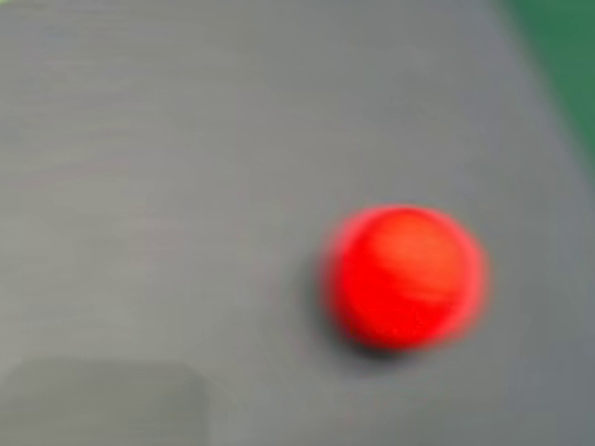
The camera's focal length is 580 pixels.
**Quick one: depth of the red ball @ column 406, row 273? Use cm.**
Maybe 12.3 cm.

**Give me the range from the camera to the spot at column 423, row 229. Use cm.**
12.7 cm from the camera.

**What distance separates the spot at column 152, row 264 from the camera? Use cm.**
Somewhere near 13.2 cm.

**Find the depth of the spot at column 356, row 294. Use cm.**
12.5 cm, roughly.

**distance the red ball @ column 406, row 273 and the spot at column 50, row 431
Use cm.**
About 8.2 cm, straight-line.

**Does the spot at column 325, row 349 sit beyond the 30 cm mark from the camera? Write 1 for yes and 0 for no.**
0

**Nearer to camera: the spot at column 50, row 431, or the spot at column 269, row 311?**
The spot at column 50, row 431 is closer.

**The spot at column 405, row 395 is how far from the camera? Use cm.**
I'd say 14.1 cm.

